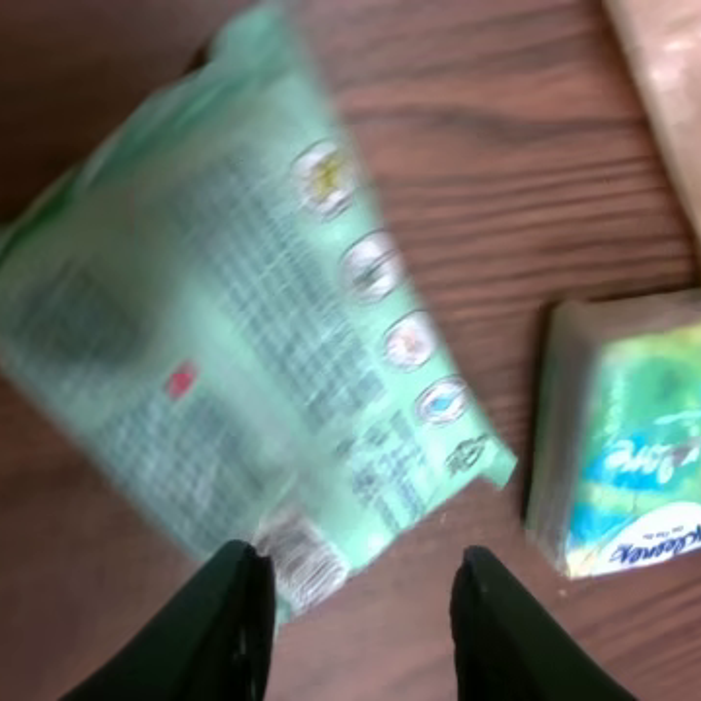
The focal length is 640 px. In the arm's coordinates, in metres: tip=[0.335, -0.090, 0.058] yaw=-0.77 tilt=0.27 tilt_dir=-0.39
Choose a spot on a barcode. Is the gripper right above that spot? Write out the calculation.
Barcode: at (310, 571)
Going straight down, the gripper lands at: (298, 435)
Gap right in the picture ≈ 0.002 m
Gap up in the picture ≈ -0.040 m
Picture right, in the arm's axes = (cos(yaw), sin(yaw)) = (cos(-0.77), sin(-0.77)) = (0.718, -0.696)
Picture up, in the arm's axes = (-sin(yaw), cos(yaw)) = (0.696, 0.718)
Move = gap right * picture right + gap up * picture up = 0.002 * (0.718, -0.696) + (-0.040) * (0.696, 0.718) = (-0.026, -0.030) m
Target = tip + move = (0.335, -0.090) + (-0.026, -0.030) = (0.309, -0.120) m
Distance to move = sqrt((-0.026)^2 + (-0.030)^2) = 0.040 m
Lined up (within 0.02 m)? 0.040 >= 0.02, so no
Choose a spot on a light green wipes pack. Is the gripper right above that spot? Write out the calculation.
Light green wipes pack: at (189, 304)
Going straight down, the gripper lands at: (298, 435)
Gap right in the picture ≈ -0.021 m
Gap up in the picture ≈ 0.033 m
Picture right, in the arm's axes = (cos(yaw), sin(yaw)) = (cos(-0.77), sin(-0.77)) = (0.718, -0.696)
Picture up, in the arm's axes = (-sin(yaw), cos(yaw)) = (0.696, 0.718)
Move = gap right * picture right + gap up * picture up = -0.021 * (0.718, -0.696) + 0.033 * (0.696, 0.718) = (0.008, 0.038) m
Target = tip + move = (0.335, -0.090) + (0.008, 0.038) = (0.343, -0.052) m
Distance to move = sqrt(0.008^2 + 0.038^2) = 0.039 m
Lined up (within 0.02 m)? 0.039 >= 0.02, so no
